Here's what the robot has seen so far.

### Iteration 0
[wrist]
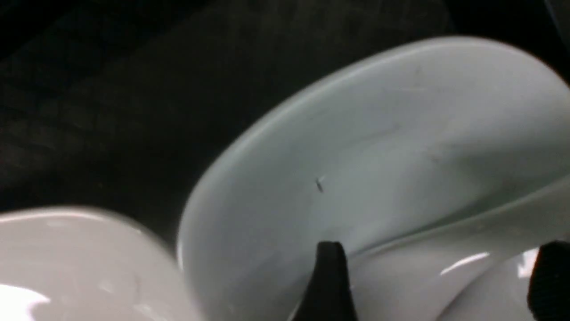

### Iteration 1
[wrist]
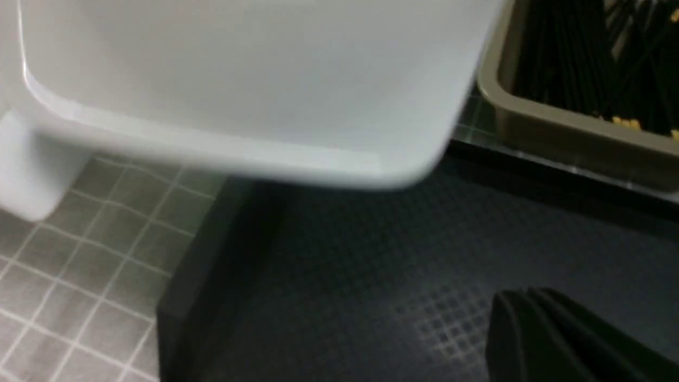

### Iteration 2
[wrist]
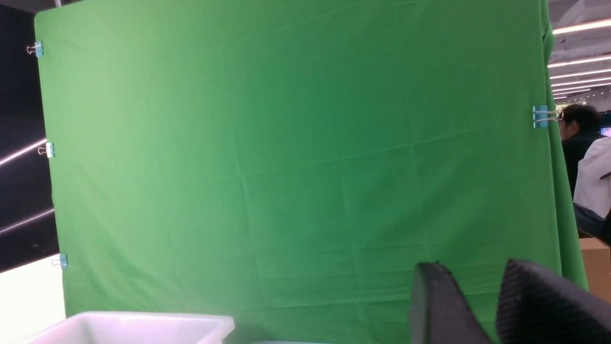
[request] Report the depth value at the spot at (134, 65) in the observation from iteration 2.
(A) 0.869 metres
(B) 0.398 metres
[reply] (A) 0.869 metres
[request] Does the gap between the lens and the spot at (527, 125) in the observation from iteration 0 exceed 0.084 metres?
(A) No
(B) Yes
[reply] (B) Yes
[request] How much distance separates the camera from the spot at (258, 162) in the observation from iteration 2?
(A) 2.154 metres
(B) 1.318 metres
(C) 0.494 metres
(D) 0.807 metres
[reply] (D) 0.807 metres
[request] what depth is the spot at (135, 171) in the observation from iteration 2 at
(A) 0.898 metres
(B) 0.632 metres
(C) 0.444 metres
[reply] (A) 0.898 metres
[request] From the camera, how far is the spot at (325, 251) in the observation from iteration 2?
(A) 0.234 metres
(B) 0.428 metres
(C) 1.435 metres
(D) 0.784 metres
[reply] (D) 0.784 metres
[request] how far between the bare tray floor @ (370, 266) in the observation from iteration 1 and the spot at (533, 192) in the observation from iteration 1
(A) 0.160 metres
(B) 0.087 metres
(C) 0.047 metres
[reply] (A) 0.160 metres
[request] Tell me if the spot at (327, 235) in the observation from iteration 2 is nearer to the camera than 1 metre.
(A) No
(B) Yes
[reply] (B) Yes
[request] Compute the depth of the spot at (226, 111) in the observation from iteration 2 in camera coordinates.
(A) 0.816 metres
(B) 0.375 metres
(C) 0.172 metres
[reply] (A) 0.816 metres
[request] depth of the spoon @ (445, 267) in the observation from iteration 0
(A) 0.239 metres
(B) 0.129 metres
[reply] (B) 0.129 metres
